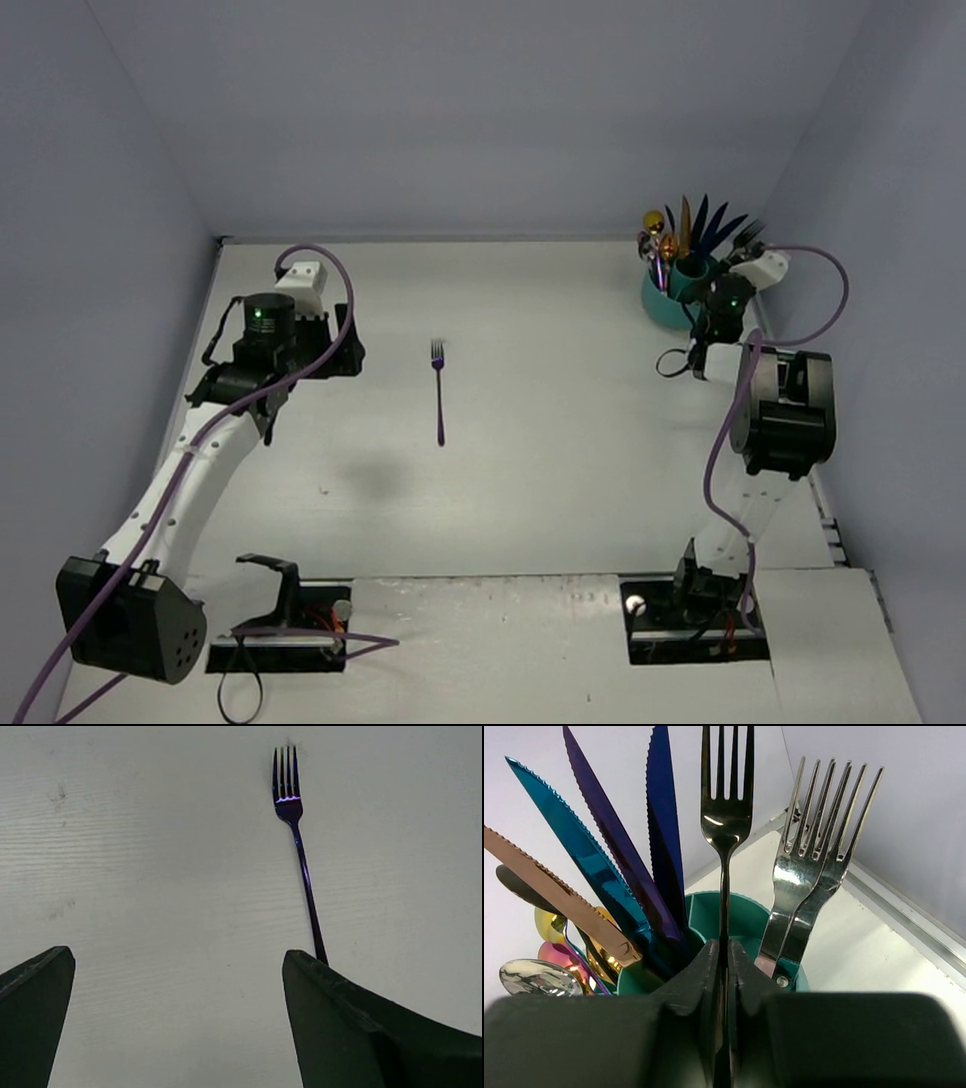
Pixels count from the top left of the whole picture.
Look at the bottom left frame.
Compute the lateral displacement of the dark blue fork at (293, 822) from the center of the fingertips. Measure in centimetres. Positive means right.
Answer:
8.5
